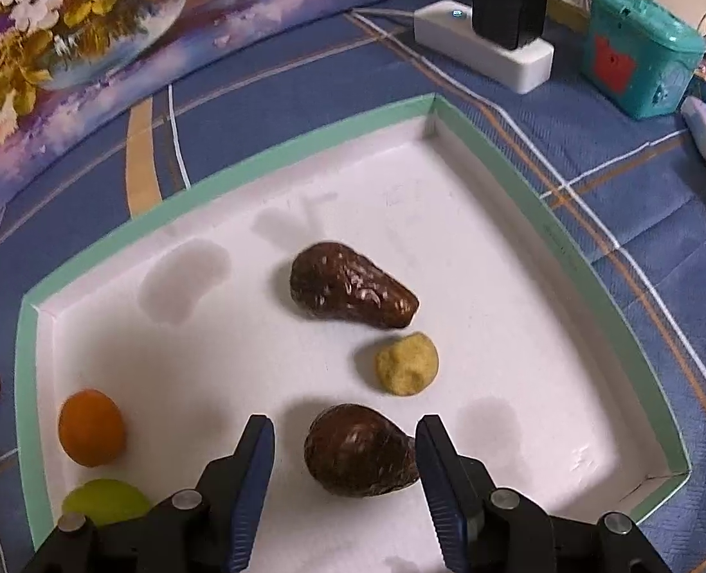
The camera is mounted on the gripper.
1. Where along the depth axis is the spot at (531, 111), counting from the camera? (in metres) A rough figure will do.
~0.23 metres.
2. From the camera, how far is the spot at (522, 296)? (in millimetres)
~172 millimetres.
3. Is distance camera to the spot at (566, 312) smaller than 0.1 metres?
No.
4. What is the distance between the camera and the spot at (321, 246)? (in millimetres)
~166 millimetres.
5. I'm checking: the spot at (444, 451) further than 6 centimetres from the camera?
Yes.
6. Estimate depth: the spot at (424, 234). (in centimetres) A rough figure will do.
~20 centimetres.
